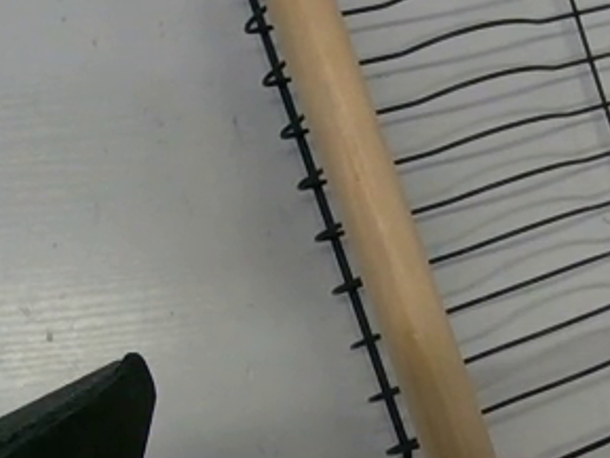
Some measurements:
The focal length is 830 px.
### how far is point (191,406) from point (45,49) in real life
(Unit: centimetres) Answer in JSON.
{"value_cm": 18.0}

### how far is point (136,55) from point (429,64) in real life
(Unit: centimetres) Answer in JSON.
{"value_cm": 14.8}

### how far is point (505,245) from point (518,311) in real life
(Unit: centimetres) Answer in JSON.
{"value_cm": 3.5}

